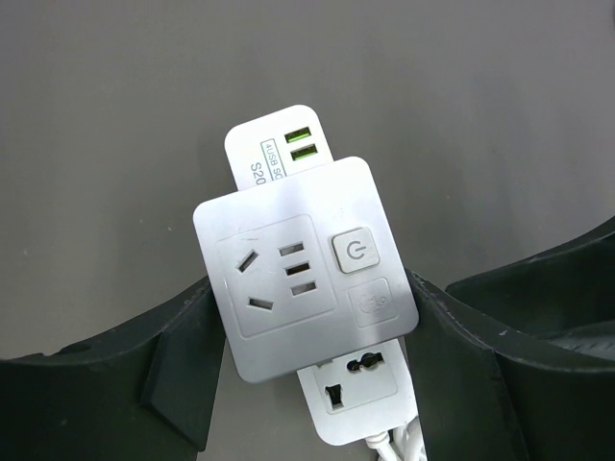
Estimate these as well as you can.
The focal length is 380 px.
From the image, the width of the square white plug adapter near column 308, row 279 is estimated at 6 cm.
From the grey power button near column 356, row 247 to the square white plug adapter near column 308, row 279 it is 2 cm.
